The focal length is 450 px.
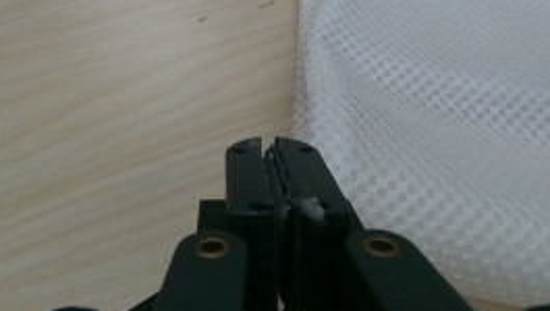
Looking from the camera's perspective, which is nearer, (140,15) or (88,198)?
(88,198)

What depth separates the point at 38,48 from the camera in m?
0.210

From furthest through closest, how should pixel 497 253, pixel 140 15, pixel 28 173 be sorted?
pixel 140 15 > pixel 28 173 > pixel 497 253

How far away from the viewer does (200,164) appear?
0.580 ft

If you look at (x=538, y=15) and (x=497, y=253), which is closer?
(x=497, y=253)

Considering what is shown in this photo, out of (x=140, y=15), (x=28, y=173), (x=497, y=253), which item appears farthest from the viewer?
(x=140, y=15)

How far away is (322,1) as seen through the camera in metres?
0.231

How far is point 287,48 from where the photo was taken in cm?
21.3

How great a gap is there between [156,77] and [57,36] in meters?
0.062

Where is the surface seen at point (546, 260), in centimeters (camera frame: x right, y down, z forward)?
(7.2, 2.8, 12.8)

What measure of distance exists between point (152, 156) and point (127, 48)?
6.6 centimetres

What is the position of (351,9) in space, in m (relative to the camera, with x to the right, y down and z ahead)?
(0.038, -0.073, 0.227)

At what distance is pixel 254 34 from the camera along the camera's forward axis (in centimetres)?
22.0

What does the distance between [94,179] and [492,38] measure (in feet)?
0.628

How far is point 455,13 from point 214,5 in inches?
4.73

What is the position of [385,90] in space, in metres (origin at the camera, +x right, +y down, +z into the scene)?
(0.047, -0.028, 0.198)

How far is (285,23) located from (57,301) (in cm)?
15.9

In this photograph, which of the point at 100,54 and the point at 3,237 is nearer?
the point at 3,237

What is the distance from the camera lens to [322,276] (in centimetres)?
8.1

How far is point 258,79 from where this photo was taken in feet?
0.666

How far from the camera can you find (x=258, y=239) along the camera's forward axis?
0.261 feet

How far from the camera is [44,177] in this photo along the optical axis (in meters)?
0.170

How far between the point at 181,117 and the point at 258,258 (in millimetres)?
120
